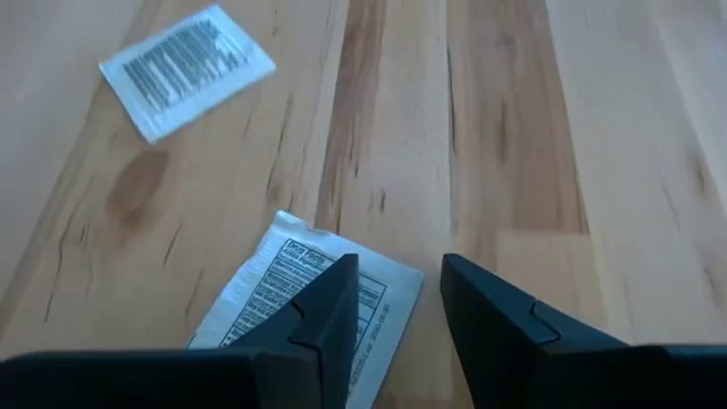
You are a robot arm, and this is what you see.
* **the point at <259, 193> depth (cm):** 12.8
* **the point at <39, 236> depth (cm):** 12.4
* **the point at <684, 169> depth (cm):** 12.6
* **the point at <484, 223> depth (cm):** 12.3
